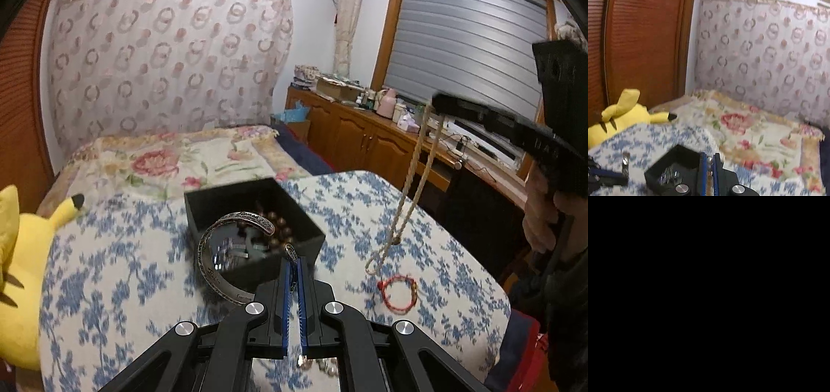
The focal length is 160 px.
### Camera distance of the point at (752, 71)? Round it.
2.1 m.

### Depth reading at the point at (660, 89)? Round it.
1.3 m.

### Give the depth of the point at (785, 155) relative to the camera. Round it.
0.9 m.

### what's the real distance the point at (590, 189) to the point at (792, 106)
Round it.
2.2 m.

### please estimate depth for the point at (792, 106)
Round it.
1.9 m.

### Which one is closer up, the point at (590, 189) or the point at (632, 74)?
The point at (590, 189).

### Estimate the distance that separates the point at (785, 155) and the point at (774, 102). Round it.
1.3 m.

